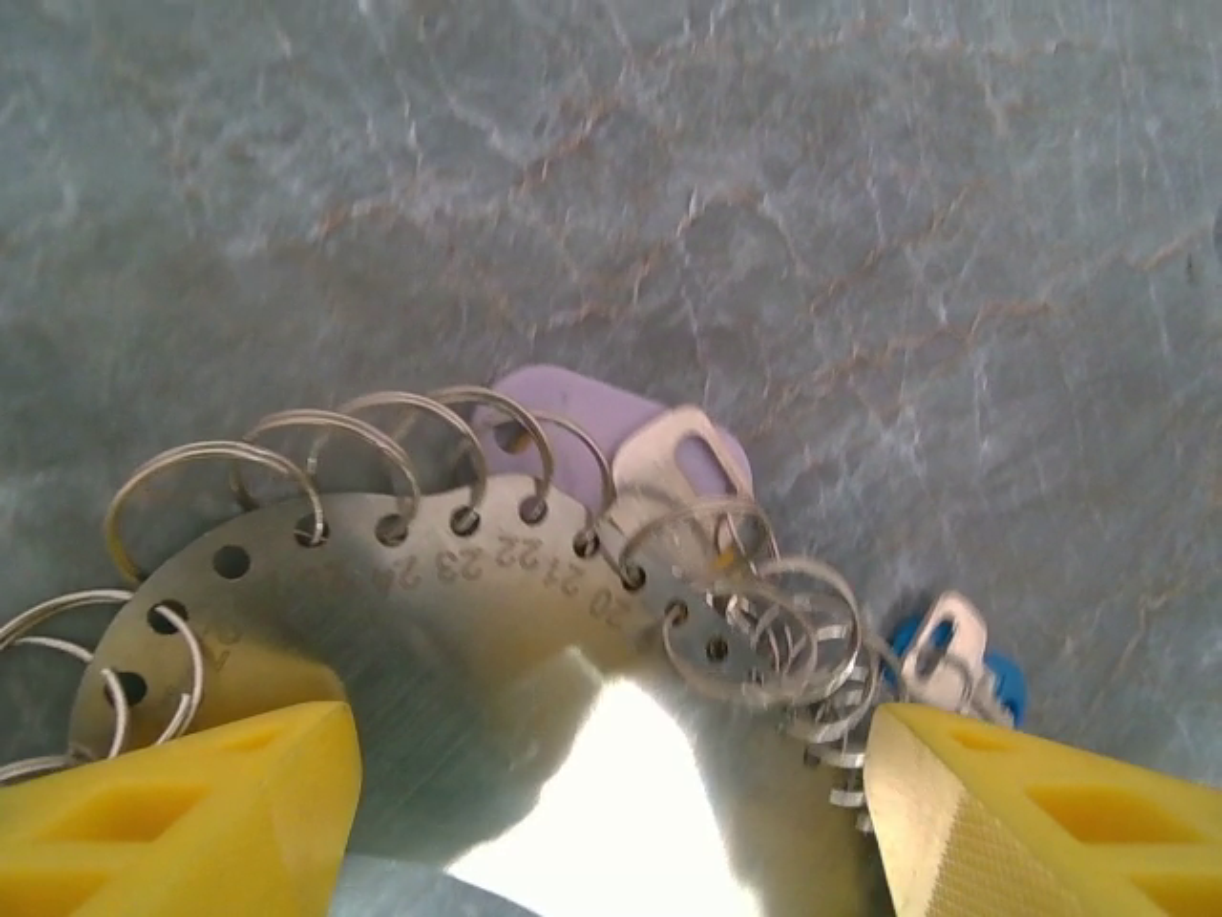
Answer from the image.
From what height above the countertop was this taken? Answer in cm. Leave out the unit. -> 10.4
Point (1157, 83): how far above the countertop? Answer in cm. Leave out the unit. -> 0.0
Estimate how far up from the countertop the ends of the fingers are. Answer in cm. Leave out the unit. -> 2.4
